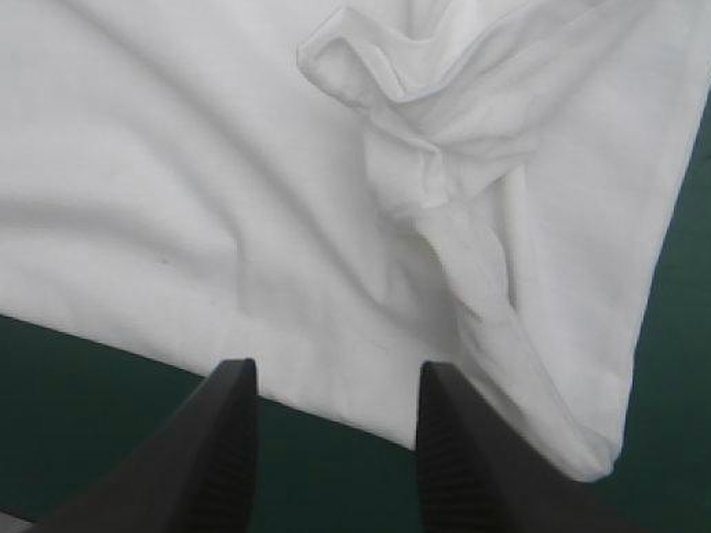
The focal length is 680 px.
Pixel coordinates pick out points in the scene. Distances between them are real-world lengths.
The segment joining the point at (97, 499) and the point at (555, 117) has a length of 7.4in.
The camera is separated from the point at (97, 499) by 3.0in.
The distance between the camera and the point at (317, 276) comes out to 9.8in.
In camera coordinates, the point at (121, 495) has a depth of 3.0in.
